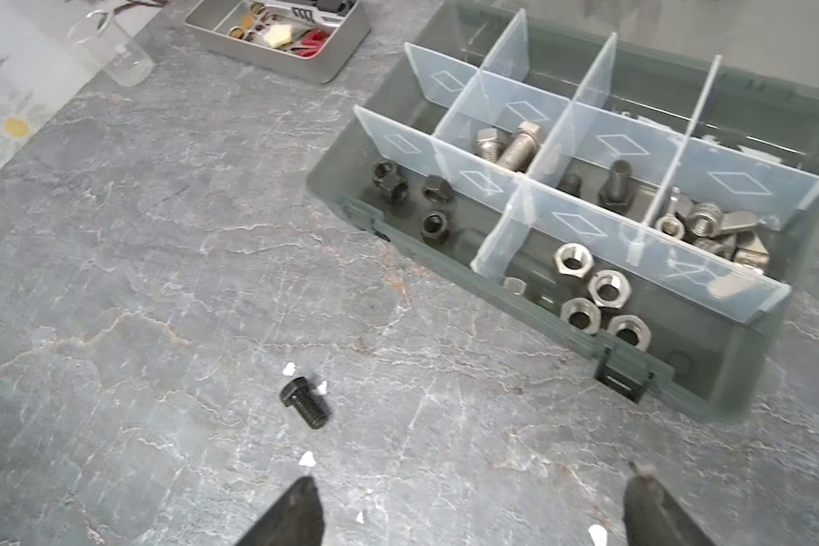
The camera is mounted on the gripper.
<question>my fingertips and the dark grey organizer box at (348, 183): how far apart? Report lengths in centimetres.</question>
<answer>~27.8 cm</answer>
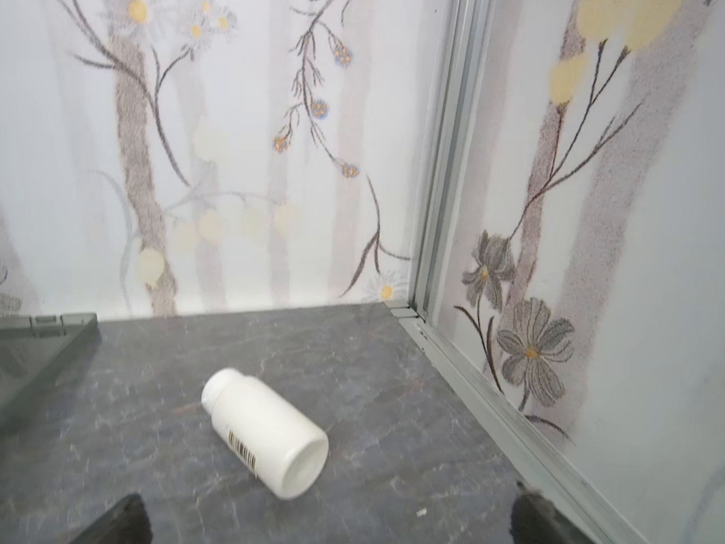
<question>my fingertips and the white bottle at (266, 430): how far apart? Report lengths in centimetres.</question>
<answer>~17.0 cm</answer>
